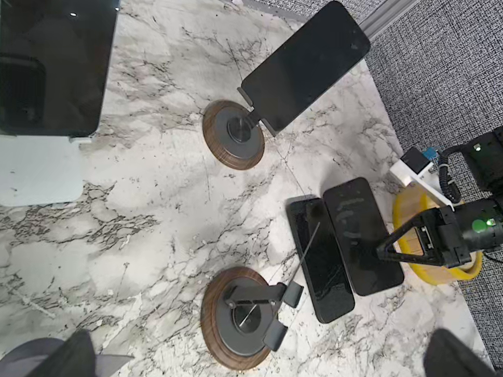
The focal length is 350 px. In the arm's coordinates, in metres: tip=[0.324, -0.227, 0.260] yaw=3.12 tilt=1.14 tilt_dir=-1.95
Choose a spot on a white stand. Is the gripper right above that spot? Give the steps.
White stand: at (35, 162)
Spot straight below the gripper: (62, 367)
Gap right in the image: about -0.060 m
Gap up in the image: about 0.142 m
Image right, in the arm's axes = (cos(yaw), sin(yaw)) = (cos(3.12), sin(3.12)) = (-1.000, 0.022)
Image up, in the arm's axes = (-sin(yaw), cos(yaw)) = (-0.022, -1.000)
Move = gap right * image right + gap up * image up = -0.060 * (-1.000, 0.022) + 0.142 * (-0.022, -1.000) = (0.057, -0.143) m
Target = tip + move = (0.324, -0.227) + (0.057, -0.143) = (0.381, -0.370) m
Length of the move = sqrt(0.057^2 + (-0.143)^2) = 0.154 m
Lined up (within 0.02 m)? 0.154 >= 0.02, so no
